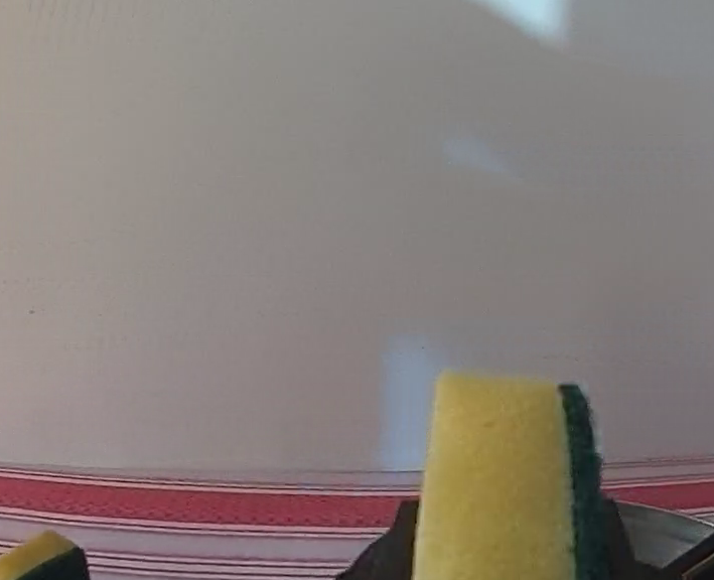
Question: From this vantage point, how far off is the surface at <399, 243>, in cm? Leave out the unit.
Answer: 48.8

Question: Give the depth of the surface at <418, 52> relative to the camera. (in cm) Leave out the unit.
Answer: 46.3

Question: Tell me the distance between the camera and the surface at <459, 417>. (in cm) Leave out the unit.
Answer: 10.4

Question: whether the surface at <556, 455> is farther from the viewer than the surface at <169, 37>
Yes or no?
Answer: No

Question: Calculate the distance from the surface at <169, 37> to the surface at <459, 417>. (in cm) Leave out the unit.
Answer: 43.1

Question: Say the depth of the surface at <259, 192>. (in cm) Leave out the unit.
Answer: 46.6

